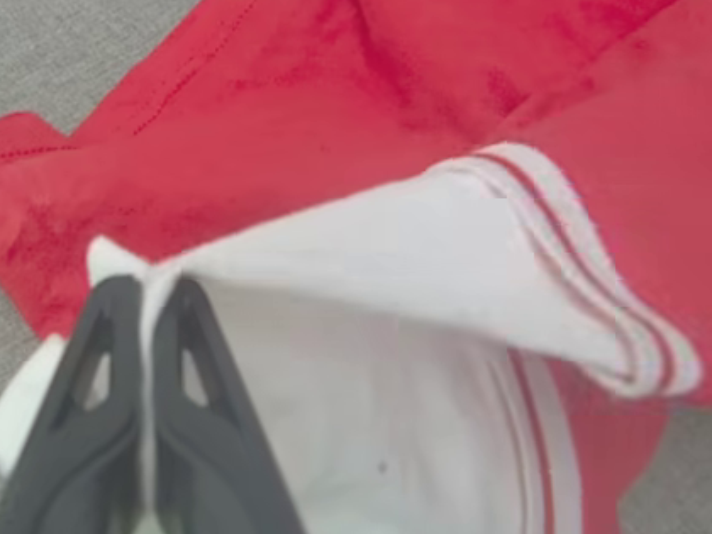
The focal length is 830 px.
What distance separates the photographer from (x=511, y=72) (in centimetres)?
24.5

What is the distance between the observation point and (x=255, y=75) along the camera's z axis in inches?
10.16

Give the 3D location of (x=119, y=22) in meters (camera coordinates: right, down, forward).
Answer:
(-0.083, -0.087, 0.280)

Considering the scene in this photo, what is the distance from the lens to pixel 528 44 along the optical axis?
252 millimetres

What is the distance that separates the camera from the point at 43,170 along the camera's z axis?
20.8 centimetres

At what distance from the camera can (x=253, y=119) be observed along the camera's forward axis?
242 millimetres

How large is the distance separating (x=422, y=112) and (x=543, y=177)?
0.110m

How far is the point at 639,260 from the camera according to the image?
14.4cm

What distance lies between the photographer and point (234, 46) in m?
0.260

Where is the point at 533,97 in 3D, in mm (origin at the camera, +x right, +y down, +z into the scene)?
(48, -47, 242)

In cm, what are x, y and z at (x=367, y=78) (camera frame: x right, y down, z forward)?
(0.3, -5.8, 25.9)

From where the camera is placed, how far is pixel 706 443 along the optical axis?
9.20 inches

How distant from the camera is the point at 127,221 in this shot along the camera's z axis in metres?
0.213
